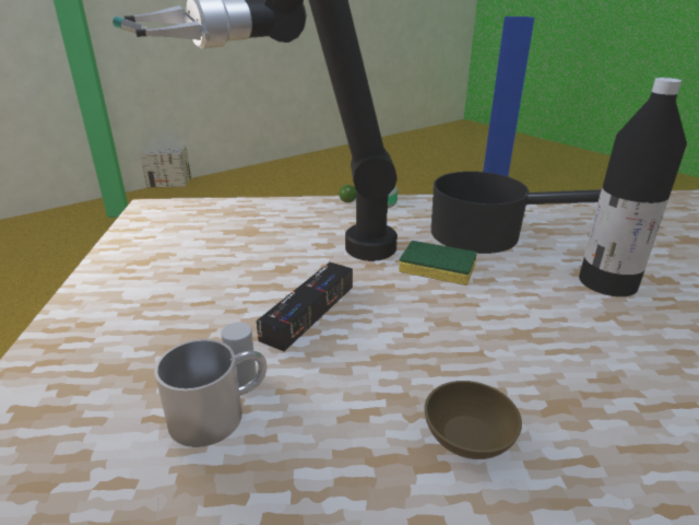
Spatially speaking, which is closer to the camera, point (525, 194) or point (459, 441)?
point (459, 441)

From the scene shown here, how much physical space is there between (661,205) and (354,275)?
1.501 feet

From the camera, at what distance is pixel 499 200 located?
3.274 ft

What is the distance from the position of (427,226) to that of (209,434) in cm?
61.3

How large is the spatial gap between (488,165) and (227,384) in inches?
98.09

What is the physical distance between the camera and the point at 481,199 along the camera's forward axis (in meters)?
1.018

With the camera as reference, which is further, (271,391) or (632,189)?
(632,189)

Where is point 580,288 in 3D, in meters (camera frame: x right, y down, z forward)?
(0.366, 0.041, 0.800)

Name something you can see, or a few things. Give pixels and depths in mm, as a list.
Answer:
- pot [488, 219]: 864 mm
- sponge [438, 263]: 814 mm
- bottle [635, 194]: 702 mm
- box [304, 306]: 686 mm

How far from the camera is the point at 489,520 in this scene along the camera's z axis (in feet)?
1.493

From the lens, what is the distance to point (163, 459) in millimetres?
510

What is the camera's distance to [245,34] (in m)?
0.787

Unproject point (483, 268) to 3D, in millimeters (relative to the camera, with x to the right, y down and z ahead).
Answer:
(226, 10, 853)

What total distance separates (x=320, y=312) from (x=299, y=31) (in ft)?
1.480

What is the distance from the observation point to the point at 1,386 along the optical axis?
0.600 meters

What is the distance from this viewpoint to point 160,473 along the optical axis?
1.629 feet

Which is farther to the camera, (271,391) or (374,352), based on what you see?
(374,352)

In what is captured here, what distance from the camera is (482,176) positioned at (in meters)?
0.997
